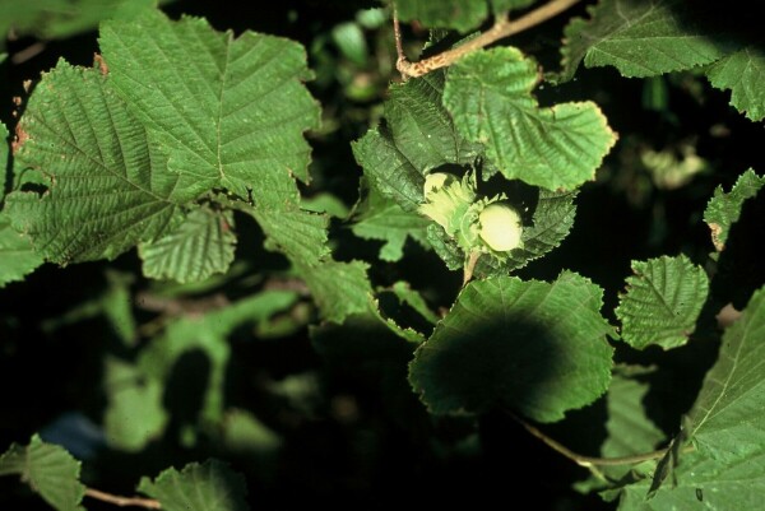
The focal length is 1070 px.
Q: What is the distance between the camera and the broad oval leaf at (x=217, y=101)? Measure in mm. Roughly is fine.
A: about 387 mm
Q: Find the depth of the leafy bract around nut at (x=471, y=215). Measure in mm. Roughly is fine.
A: about 368 mm
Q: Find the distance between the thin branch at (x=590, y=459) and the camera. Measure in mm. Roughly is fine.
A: about 420 mm
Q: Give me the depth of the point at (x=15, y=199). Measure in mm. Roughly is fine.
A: about 399 mm
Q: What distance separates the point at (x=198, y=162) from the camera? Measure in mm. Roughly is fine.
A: about 403 mm
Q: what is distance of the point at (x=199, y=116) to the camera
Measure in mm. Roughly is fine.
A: about 392 mm
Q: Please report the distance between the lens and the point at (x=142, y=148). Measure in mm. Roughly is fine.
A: about 406 mm
